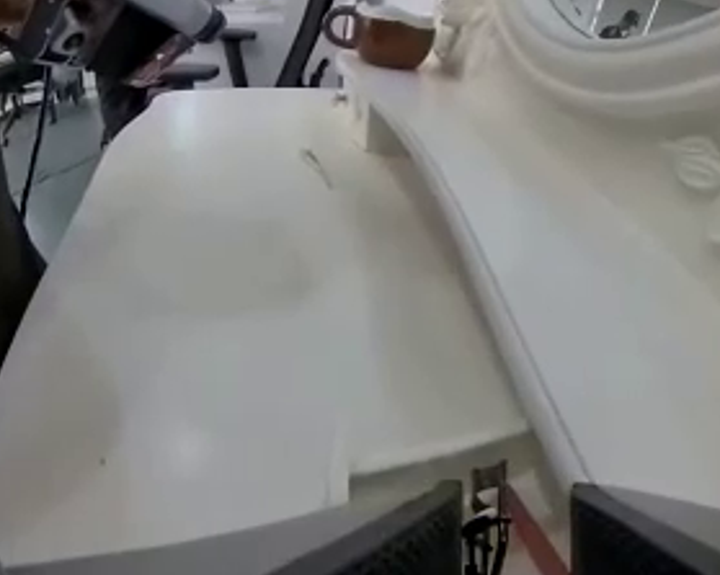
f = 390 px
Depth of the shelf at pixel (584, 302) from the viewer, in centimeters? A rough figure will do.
It's 16 centimeters away.
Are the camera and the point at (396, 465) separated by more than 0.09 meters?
yes
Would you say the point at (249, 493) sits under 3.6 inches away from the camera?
no
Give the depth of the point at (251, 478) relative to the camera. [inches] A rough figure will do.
The camera is 7 inches from the point at (251, 478).
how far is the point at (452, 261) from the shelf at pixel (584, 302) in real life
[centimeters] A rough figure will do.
Somewhere around 17 centimeters.
